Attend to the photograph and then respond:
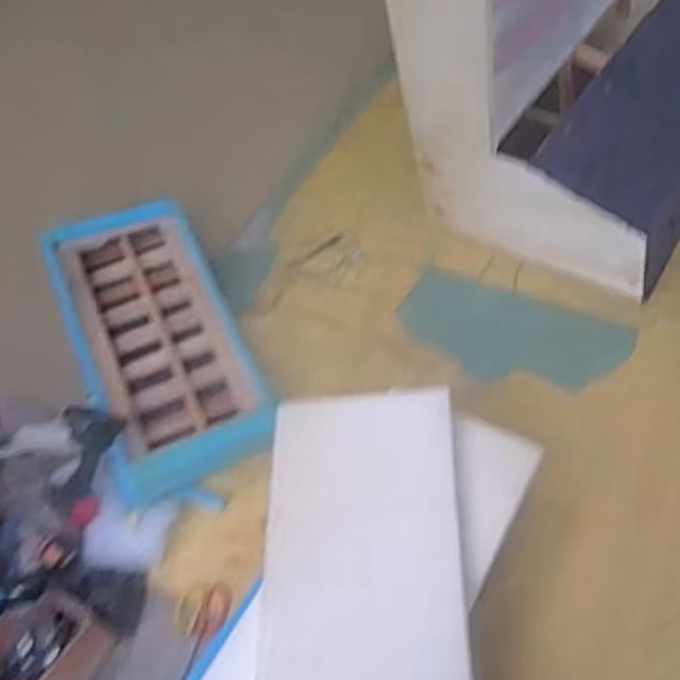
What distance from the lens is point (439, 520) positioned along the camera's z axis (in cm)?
144.9

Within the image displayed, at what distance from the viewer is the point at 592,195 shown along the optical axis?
1693 mm

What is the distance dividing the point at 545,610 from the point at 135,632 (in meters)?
0.751

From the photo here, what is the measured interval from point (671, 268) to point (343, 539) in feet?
3.245

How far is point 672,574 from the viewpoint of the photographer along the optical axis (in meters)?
1.414

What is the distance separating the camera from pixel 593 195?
1.689m

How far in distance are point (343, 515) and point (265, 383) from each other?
1.545ft

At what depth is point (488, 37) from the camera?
1522 millimetres

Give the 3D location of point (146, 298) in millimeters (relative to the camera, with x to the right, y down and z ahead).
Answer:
(-425, -104, 1968)

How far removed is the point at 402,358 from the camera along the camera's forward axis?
1858 mm

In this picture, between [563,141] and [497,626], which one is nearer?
[497,626]

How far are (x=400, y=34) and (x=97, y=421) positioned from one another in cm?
99.5

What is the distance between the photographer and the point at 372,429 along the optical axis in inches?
60.05

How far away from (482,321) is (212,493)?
721 millimetres

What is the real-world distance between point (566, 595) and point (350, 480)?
42.9cm

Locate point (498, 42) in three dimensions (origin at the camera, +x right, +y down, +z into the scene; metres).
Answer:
(0.318, -0.588, 1.531)

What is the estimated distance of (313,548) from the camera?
1.432 metres

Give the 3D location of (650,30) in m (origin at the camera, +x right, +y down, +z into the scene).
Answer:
(0.772, -0.767, 1.869)

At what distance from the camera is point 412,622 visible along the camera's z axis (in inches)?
54.29
